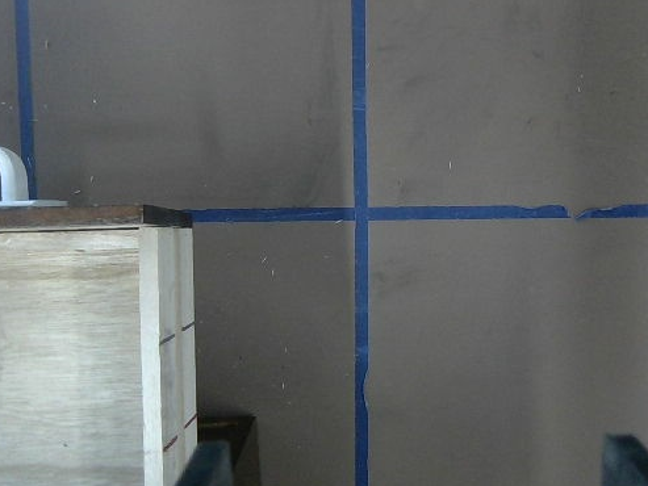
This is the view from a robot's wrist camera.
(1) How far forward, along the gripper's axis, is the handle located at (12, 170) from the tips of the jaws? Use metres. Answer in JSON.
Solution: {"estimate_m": 0.151}
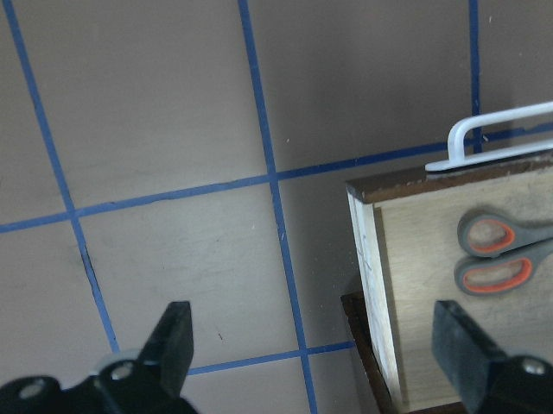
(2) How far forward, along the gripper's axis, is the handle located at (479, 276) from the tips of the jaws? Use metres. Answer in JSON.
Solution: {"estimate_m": 0.207}
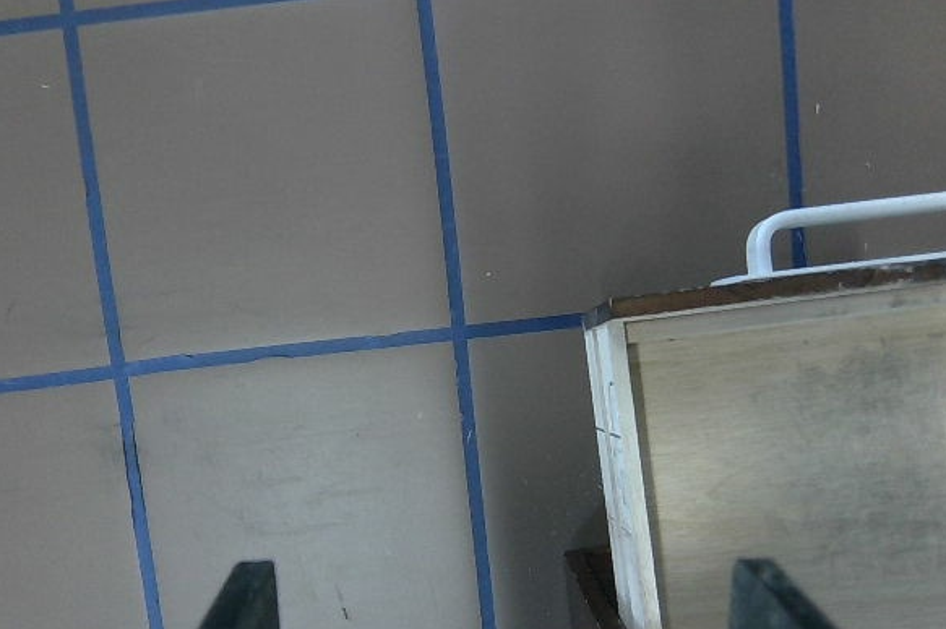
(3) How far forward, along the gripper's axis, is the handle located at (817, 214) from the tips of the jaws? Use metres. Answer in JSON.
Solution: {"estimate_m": 0.237}
